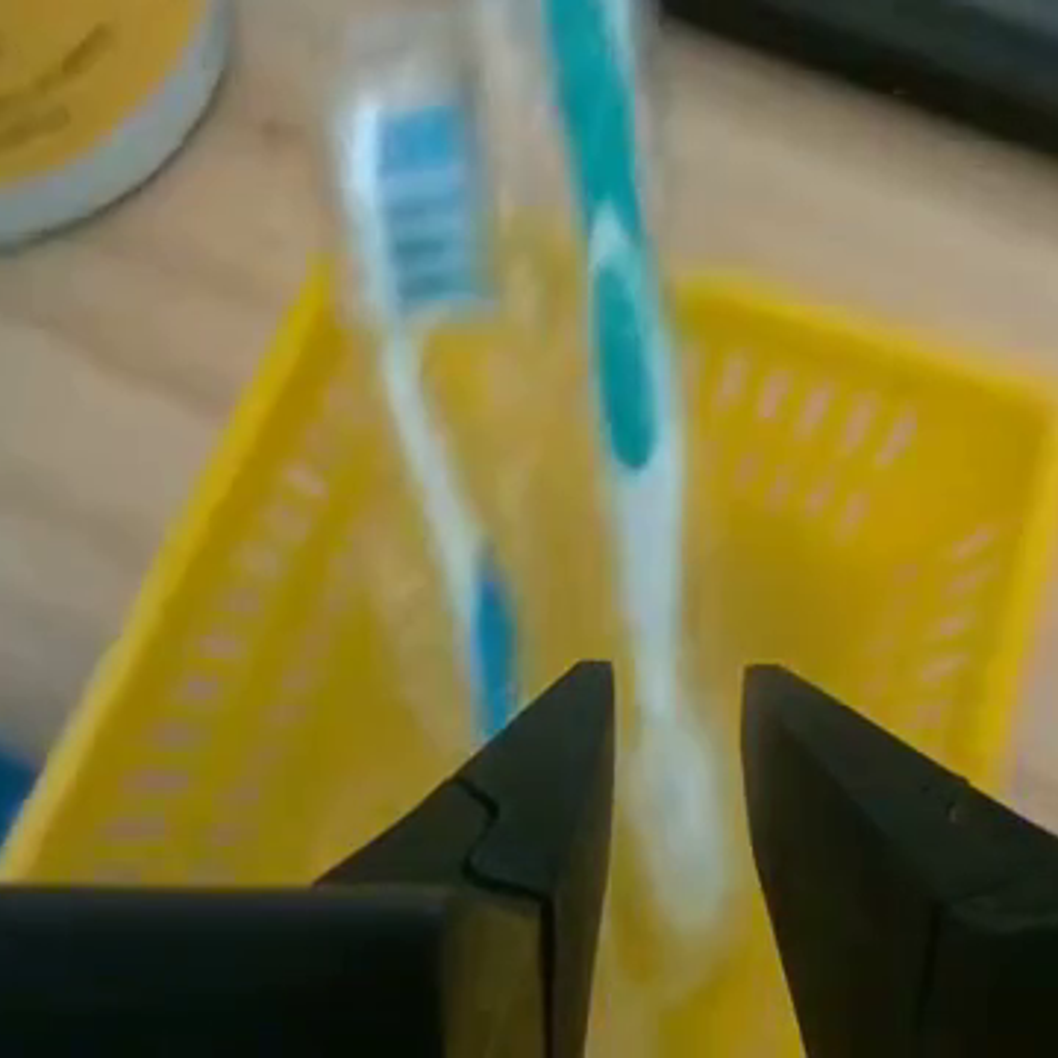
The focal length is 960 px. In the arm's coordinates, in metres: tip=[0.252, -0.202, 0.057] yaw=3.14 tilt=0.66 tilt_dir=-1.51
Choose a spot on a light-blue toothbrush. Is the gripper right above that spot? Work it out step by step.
Light-blue toothbrush: pixel (674, 765)
Going straight down, the gripper lands at: (687, 726)
Gap right in the picture ≈ -0.002 m
Gap up in the picture ≈ -0.005 m
Picture right, in the arm's axes = (cos(yaw), sin(yaw)) = (cos(3.14), sin(3.14)) = (-1.000, 0.002)
Picture up, in the arm's axes = (-sin(yaw), cos(yaw)) = (-0.002, -1.000)
Move = gap right × picture right + gap up × picture up = -0.002 × (-1.000, 0.002) + (-0.005) × (-0.002, -1.000) = (0.002, 0.005) m
New position = tip + move = (0.252, -0.202) + (0.002, 0.005) = (0.254, -0.197) m
Length of the move = √(0.002² + 0.005²) = 0.005 m
Lined up (within 0.02 m)? 0.005 < 0.02, so yes
